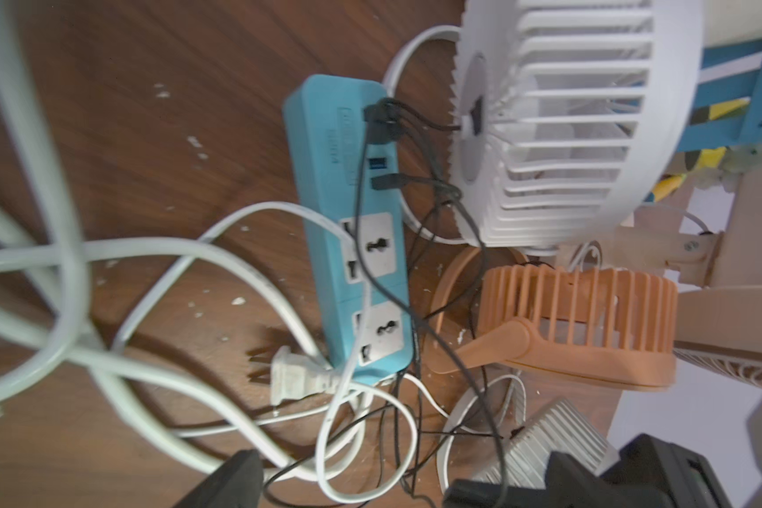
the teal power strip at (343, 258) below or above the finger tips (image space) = above
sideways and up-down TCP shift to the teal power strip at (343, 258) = left: 3.2 centimetres, then up: 1.9 centimetres
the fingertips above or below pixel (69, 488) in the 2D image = above
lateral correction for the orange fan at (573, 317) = right
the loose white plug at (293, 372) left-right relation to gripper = left
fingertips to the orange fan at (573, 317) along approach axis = 8.2 centimetres
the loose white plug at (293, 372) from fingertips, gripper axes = left: 6.1 centimetres, then down: 3.6 centimetres, then forward: 6.7 centimetres
